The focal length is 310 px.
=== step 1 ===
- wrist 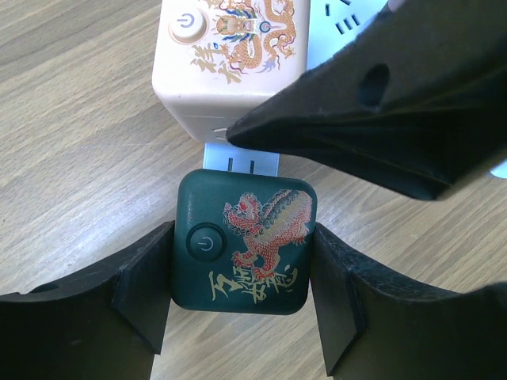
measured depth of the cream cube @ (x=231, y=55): 11cm
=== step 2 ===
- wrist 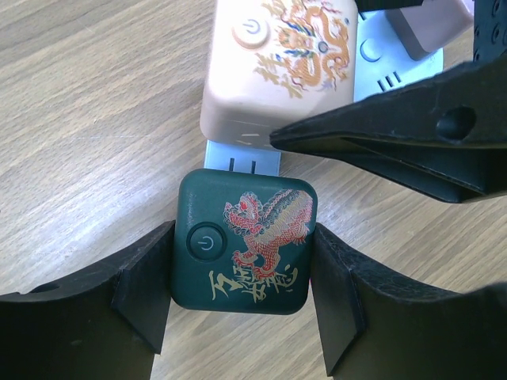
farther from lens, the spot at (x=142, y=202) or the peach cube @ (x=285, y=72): the spot at (x=142, y=202)
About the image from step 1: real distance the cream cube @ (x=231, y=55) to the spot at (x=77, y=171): 14cm
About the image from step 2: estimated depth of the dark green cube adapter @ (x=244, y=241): 12cm
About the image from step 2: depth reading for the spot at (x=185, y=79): 20cm
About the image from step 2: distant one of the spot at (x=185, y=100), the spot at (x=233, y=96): the spot at (x=185, y=100)
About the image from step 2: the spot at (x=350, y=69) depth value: 12cm
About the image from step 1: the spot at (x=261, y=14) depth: 11cm
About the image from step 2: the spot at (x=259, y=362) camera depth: 21cm
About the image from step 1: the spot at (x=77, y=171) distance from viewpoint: 19cm
